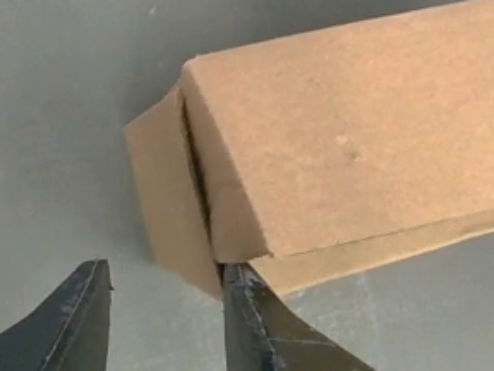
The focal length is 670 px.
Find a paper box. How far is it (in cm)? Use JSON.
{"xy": [331, 153], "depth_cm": 14.2}
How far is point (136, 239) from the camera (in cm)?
23.8
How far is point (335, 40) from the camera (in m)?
0.15
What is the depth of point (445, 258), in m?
0.26
